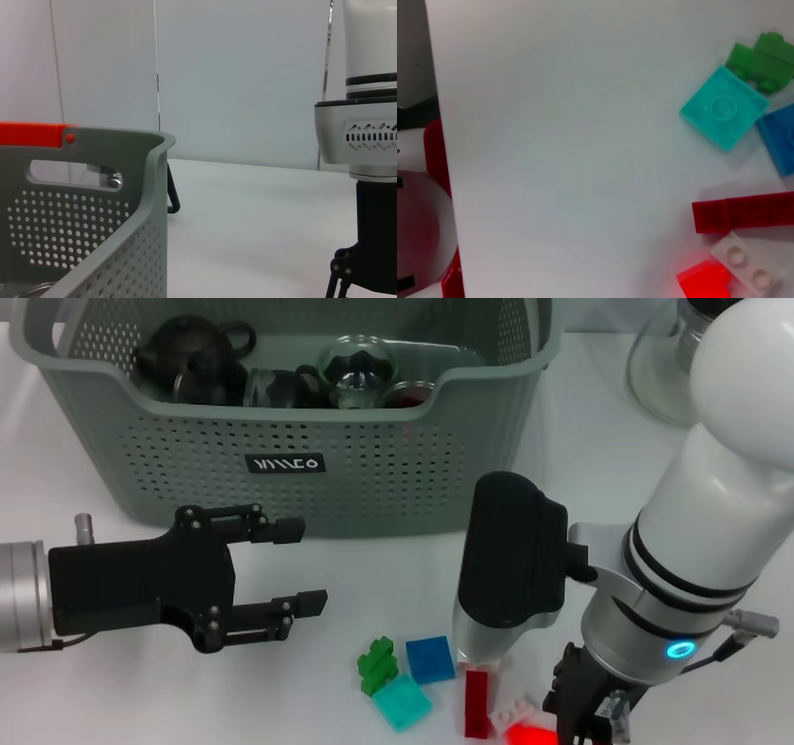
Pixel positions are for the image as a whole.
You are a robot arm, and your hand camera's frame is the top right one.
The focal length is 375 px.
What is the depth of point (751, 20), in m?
0.20
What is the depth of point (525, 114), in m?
0.21
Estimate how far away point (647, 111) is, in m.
0.20
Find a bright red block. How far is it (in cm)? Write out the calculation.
Pixel: (704, 281)
Edge pixels: (676, 278), (730, 278)
Apparent size = 730 - 676 = 54 px
Physical size ~ 2.5 cm
Distance = focal length * physical size / apparent size = 375 * 2.5 / 54 = 17.4 cm
